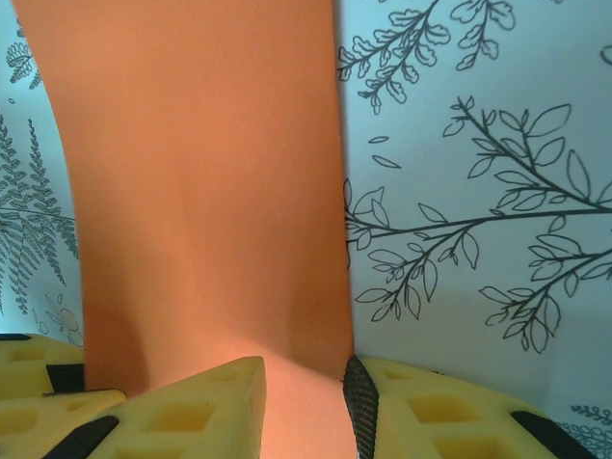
At what distance from the camera does the paper at (199, 190) appear?
Estimated at 9.8 centimetres.
At what distance from the camera does the spot at (105, 231) appear?
Estimated at 12.2 centimetres.
At what distance from the camera does the spot at (189, 201) appear?
Estimated at 10.0 centimetres.
At what distance from the camera does the spot at (316, 152) appear?
Estimated at 7.9 centimetres.
At what distance from the camera does the spot at (129, 371) appear?
Estimated at 13.4 centimetres.
At what distance from the camera does the spot at (16, 329) appear?
Estimated at 17.9 centimetres.
